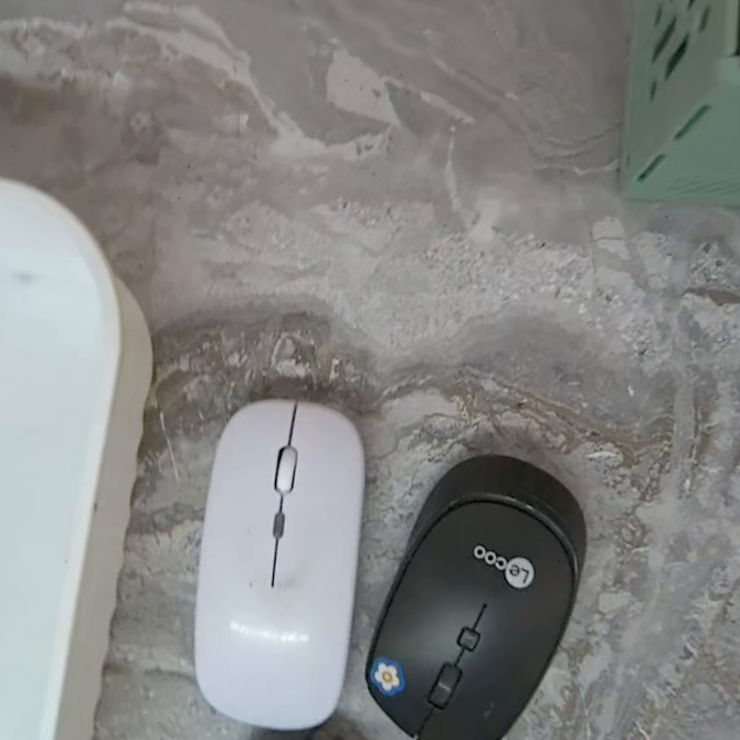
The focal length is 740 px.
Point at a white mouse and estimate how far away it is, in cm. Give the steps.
Position in the image: (284, 484)
Edge pixels: (200, 557), (355, 572)
Apparent size = √((355 − 200)² + (572 − 557)²) = 156 px
True size ≈ 5.6 cm
Depth = focal length × true size ÷ apparent size = 740 × 5.6 ÷ 156 = 26.6 cm
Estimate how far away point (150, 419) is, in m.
0.297
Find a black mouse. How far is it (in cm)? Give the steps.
Position in the image: (483, 590)
Edge pixels: (398, 574), (561, 635)
Apparent size = √((561 − 398)² + (635 − 574)²) = 174 px
True size ≈ 5.8 cm
Depth = focal length × true size ÷ apparent size = 740 × 5.8 ÷ 174 = 24.7 cm
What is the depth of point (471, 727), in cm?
26.0
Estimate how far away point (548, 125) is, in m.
0.287
